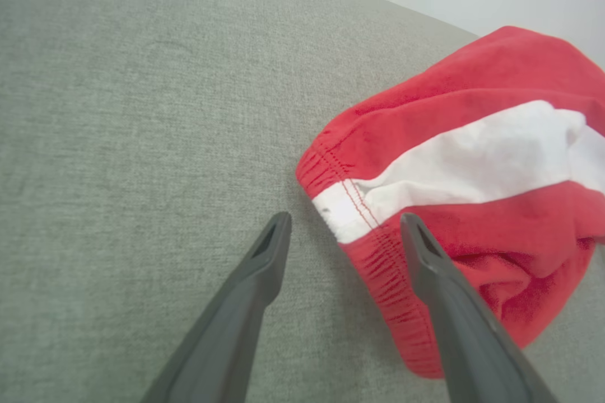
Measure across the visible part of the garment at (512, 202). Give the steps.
True span ≈ 13.9 cm
Endpoints: (432, 66), (568, 297)
Span in the image = sqrt((568 - 432)^2 + (297 - 66)^2) = 268 px
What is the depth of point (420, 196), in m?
0.12
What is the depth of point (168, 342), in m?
0.09
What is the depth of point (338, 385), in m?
0.10
